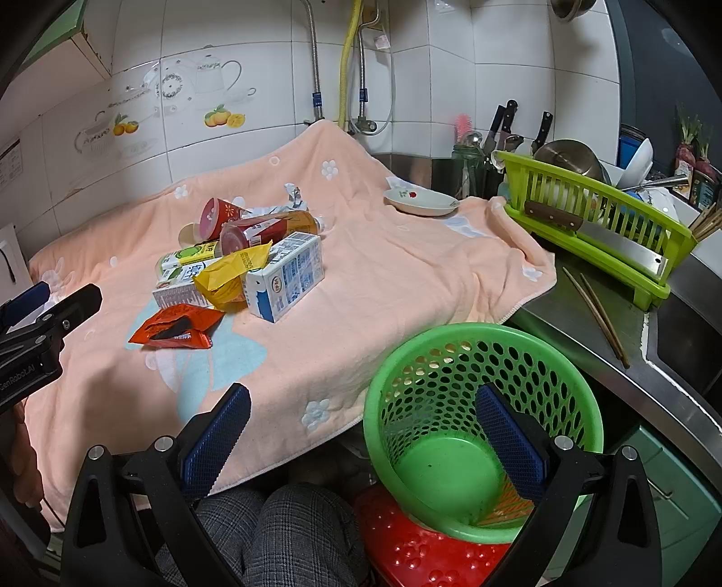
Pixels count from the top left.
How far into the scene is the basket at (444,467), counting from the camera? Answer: Its depth is about 408 mm.
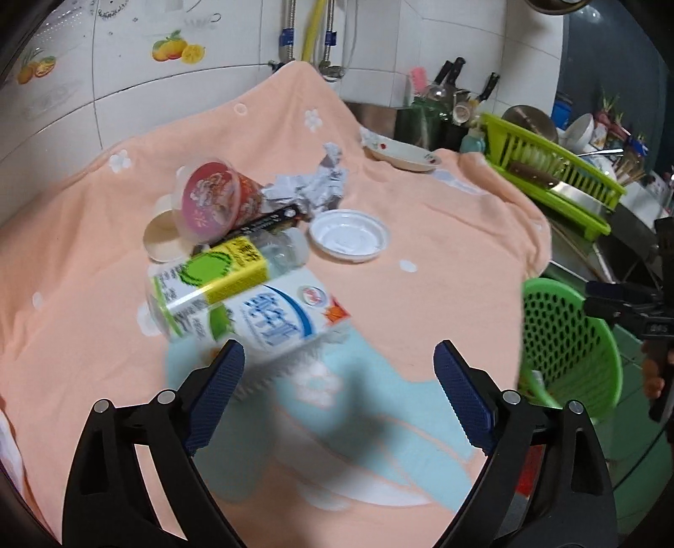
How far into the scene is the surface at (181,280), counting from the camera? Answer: Its depth is about 190 mm.
